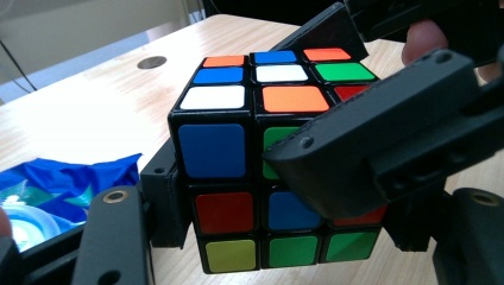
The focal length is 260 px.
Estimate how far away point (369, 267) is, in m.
0.162
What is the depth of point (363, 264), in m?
0.164
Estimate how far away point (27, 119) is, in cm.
32.8
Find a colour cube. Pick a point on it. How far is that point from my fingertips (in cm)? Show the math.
Where the fingertips would meet: pixel (275, 157), depth ≈ 11.2 cm
Colour cube: pixel (256, 93), depth ≈ 7.0 cm
Forward = object depth - fingertip depth = 7.0 - 11.2 = -4.2 cm
Right of the fingertips ≈ -0.9 cm
Down from the fingertips ≈ -2.0 cm
Total distance = √(forward² + right² + down²) = √((-4.2)² + (-0.9)² + (-2.0)²) = 4.7 cm
